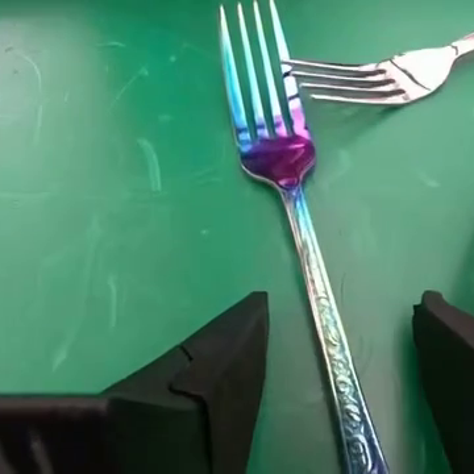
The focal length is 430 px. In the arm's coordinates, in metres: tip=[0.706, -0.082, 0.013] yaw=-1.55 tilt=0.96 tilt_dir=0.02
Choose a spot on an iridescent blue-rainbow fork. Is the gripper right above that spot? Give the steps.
Iridescent blue-rainbow fork: pixel (294, 216)
Where the gripper would land: (341, 311)
Gap right in the image ≈ -0.012 m
Gap up in the image ≈ 0.024 m
Image right, in the arm's axes = (cos(yaw), sin(yaw)) = (cos(-1.55), sin(-1.55)) = (0.021, -1.000)
Image up, in the arm's axes = (-sin(yaw), cos(yaw)) = (1.000, 0.021)
Move = gap right × image right + gap up × image up = -0.012 × (0.021, -1.000) + 0.024 × (1.000, 0.021) = (0.024, 0.013) m
New position = tip + move = (0.706, -0.082) + (0.024, 0.013) = (0.730, -0.069) m
Length of the move = √(0.024² + 0.013²) = 0.027 m
Lined up (within 0.02 m)? 0.027 ≥ 0.02, so no
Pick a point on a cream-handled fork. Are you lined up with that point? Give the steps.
Cream-handled fork: pixel (452, 53)
Where the gripper would land: (341, 311)
Gap right in the image ≈ 0.042 m
Gap up in the image ≈ 0.089 m
Image right, in the arm's axes = (cos(yaw), sin(yaw)) = (cos(-1.55), sin(-1.55)) = (0.021, -1.000)
Image up, in the arm's axes = (-sin(yaw), cos(yaw)) = (1.000, 0.021)
Move = gap right × image right + gap up × image up = 0.042 × (0.021, -1.000) + 0.089 × (1.000, 0.021) = (0.090, -0.040) m
New position = tip + move = (0.706, -0.082) + (0.090, -0.040) = (0.796, -0.122) m
Length of the move = √(0.090² + (-0.040)²) = 0.098 m
Lined up (within 0.02 m)? 0.098 ≥ 0.02, so no
